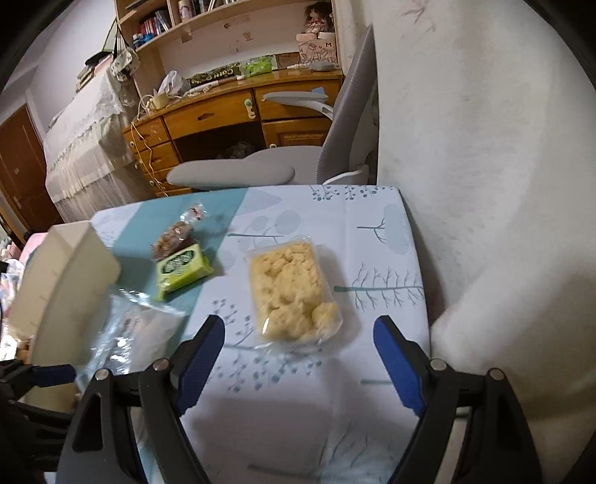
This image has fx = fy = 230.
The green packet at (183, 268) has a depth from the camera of 8.5 inches.
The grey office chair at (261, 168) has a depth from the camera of 13.0 inches.
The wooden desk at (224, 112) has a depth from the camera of 31.2 inches.
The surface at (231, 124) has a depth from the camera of 33.1 inches.
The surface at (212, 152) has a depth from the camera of 50.3 inches.
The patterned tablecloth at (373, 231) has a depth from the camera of 9.3 inches.
